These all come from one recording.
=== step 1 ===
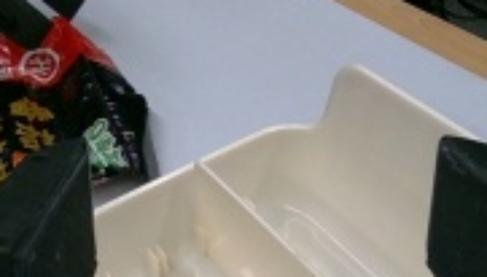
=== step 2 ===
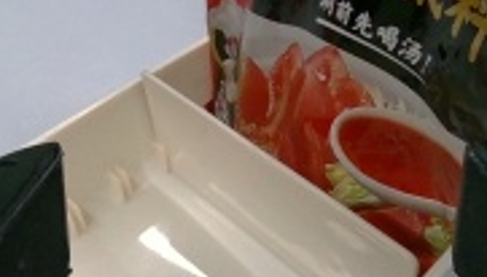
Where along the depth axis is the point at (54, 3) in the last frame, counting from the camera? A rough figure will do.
0.37 meters
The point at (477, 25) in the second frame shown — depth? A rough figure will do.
0.13 meters
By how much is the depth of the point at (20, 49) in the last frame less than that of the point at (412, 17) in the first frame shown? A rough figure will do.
0.16 meters
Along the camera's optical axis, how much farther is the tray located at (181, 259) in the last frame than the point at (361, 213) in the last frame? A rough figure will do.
0.06 meters
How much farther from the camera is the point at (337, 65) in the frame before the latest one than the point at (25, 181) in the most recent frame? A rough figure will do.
0.32 meters
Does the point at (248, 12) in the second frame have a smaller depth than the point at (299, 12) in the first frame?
yes
